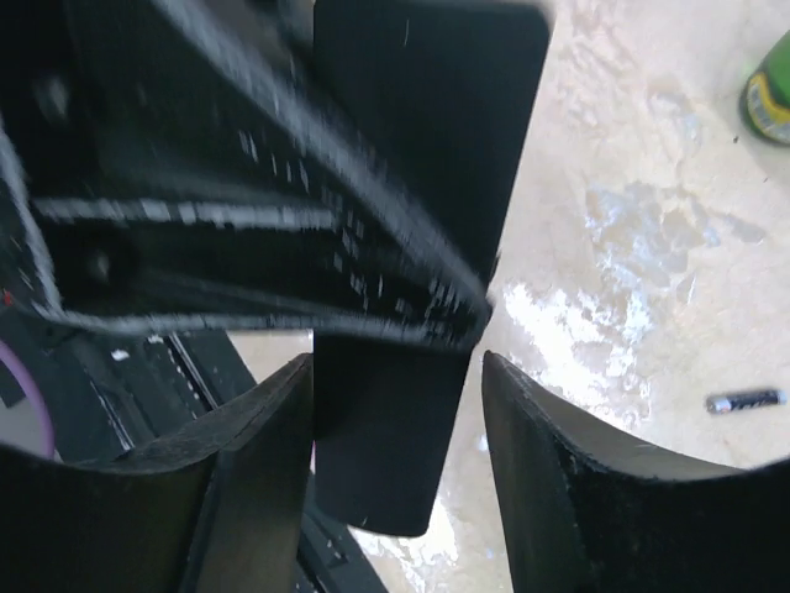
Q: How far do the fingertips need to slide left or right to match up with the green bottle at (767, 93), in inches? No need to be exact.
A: Right by 9 in.
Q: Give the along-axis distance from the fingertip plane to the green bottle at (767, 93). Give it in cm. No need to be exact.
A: 20 cm.
